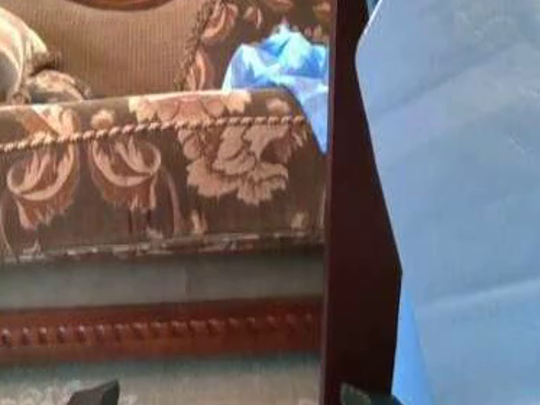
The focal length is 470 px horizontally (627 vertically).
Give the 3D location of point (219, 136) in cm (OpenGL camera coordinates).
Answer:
(-9.5, 9.0, -86.3)

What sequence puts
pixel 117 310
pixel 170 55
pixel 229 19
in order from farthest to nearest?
pixel 170 55 → pixel 229 19 → pixel 117 310

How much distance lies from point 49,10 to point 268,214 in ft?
3.936

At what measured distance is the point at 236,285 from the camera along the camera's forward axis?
97.3cm

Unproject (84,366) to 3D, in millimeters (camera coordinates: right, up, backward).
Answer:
(-441, -293, -1054)

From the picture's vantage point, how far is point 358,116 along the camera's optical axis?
58.0 cm

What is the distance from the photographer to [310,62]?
129.8 cm

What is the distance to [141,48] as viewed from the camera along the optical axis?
1641 mm

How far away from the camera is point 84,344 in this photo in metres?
0.920

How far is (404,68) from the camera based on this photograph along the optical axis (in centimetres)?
19.5

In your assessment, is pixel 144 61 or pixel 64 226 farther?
pixel 144 61

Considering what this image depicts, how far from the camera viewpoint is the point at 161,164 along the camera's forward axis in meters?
0.840

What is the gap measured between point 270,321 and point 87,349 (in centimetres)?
38.4

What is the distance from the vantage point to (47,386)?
0.985 m

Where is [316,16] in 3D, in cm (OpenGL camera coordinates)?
(13.3, 42.5, -150.0)

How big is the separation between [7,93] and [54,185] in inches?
13.81

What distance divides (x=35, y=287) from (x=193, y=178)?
37.8 cm

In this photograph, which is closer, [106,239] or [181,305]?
[106,239]

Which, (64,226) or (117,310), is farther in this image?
(117,310)

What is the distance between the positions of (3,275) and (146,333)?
0.305 meters

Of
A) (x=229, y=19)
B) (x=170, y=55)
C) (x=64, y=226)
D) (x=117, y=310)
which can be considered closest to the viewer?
(x=64, y=226)

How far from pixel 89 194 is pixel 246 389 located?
46.4cm

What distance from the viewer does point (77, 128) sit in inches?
32.63
